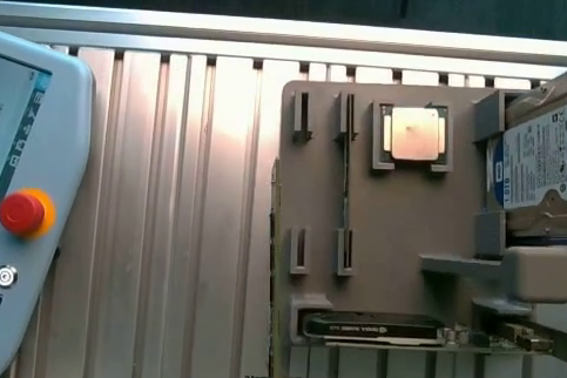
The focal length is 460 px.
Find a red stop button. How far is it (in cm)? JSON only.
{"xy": [21, 209], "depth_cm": 32.6}
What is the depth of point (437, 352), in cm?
37.9
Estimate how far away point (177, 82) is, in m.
0.395
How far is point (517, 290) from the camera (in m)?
0.239
